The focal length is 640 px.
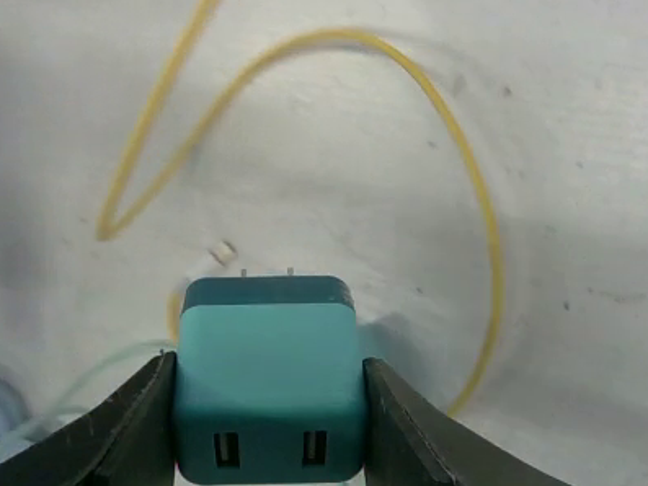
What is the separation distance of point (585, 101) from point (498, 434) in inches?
4.22

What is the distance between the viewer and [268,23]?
0.239 m

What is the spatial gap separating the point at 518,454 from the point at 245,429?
122 millimetres

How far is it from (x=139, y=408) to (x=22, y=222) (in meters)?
0.229

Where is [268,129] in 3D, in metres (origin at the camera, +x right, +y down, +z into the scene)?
(-0.021, -0.042, 0.241)

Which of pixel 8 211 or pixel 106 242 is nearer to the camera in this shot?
pixel 106 242

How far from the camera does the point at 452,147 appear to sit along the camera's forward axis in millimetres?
214

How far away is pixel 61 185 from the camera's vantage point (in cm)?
28.7

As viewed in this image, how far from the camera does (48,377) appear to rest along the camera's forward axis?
299 millimetres

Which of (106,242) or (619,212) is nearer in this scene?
(619,212)

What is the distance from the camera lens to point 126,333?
0.277 m

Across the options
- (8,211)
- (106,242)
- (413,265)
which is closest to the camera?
(413,265)

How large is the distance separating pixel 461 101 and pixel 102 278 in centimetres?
16.9

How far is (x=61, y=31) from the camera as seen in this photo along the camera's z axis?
0.923 ft

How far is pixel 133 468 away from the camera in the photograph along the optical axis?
0.303 ft

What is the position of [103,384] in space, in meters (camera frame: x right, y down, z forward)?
(-0.101, 0.065, 0.284)

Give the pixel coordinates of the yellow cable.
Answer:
(469,163)

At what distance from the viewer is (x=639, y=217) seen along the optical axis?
0.632 feet
